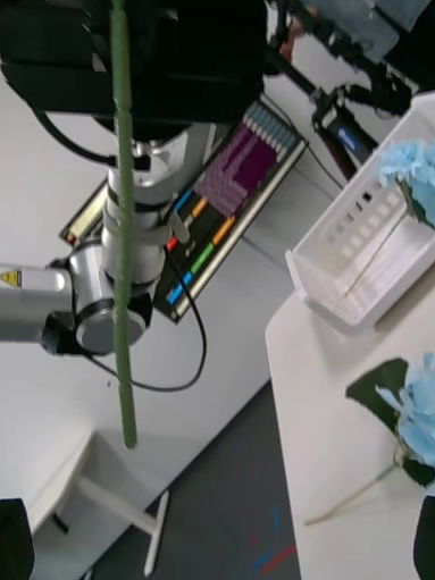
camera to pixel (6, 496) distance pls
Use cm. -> Looks like 292.1 centimeters.
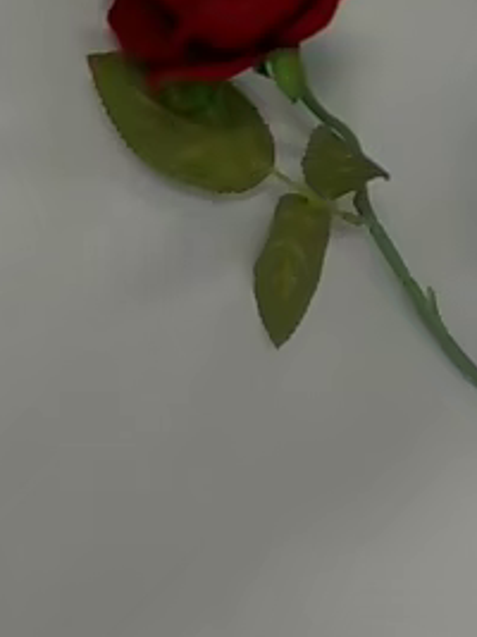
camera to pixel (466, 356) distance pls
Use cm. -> Looks like 40.4 centimeters.
